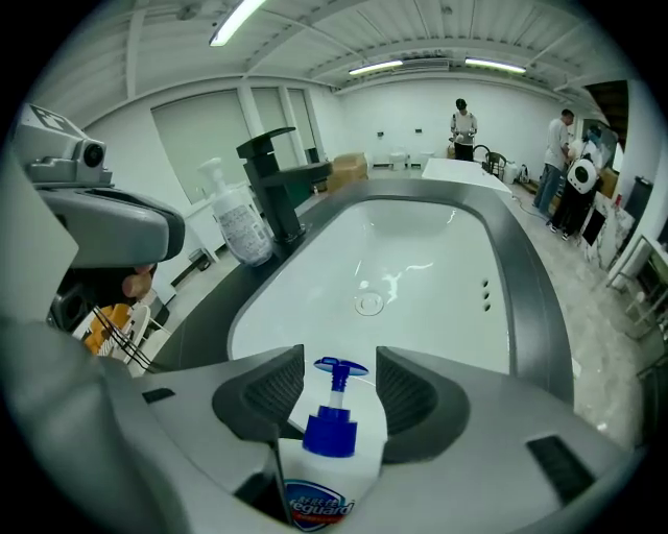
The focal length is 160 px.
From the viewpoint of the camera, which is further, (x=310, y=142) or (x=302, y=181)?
(x=310, y=142)

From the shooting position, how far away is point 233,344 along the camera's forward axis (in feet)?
0.54

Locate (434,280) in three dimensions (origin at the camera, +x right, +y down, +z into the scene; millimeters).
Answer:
(177, 19, 262)

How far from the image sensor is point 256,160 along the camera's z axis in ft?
0.64

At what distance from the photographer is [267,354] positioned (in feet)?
0.28

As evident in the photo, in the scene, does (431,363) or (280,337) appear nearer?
(431,363)

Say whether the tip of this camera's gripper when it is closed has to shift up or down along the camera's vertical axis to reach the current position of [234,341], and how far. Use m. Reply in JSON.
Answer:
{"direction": "down", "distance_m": 0.037}

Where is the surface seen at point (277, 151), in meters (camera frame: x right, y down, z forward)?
(-1.284, -2.509, 2.768)

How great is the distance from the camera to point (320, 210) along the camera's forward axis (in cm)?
39.1

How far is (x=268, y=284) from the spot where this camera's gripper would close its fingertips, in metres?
0.16

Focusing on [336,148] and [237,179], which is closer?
[237,179]

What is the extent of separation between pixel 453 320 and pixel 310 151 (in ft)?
14.32

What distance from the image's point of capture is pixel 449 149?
2.87 metres

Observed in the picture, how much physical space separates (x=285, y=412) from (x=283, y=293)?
0.18 meters

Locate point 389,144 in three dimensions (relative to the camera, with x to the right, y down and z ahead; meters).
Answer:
(1.455, -3.504, 3.603)

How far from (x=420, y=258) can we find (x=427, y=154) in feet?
15.80

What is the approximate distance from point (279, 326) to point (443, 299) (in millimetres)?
265

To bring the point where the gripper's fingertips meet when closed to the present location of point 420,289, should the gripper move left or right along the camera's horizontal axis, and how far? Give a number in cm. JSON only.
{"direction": "right", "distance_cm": 16.1}

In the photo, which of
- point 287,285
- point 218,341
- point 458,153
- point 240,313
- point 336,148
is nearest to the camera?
point 218,341

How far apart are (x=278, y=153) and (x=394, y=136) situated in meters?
3.10

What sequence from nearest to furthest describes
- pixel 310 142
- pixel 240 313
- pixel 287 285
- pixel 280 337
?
pixel 240 313, pixel 280 337, pixel 287 285, pixel 310 142

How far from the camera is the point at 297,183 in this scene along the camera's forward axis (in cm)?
18.4

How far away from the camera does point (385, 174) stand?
3.56 meters

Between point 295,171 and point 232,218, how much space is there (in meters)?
0.11

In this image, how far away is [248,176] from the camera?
0.22 metres

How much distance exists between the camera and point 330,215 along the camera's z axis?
0.36m

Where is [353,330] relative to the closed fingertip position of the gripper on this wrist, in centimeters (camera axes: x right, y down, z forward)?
(3.8, 6.8, 19.6)
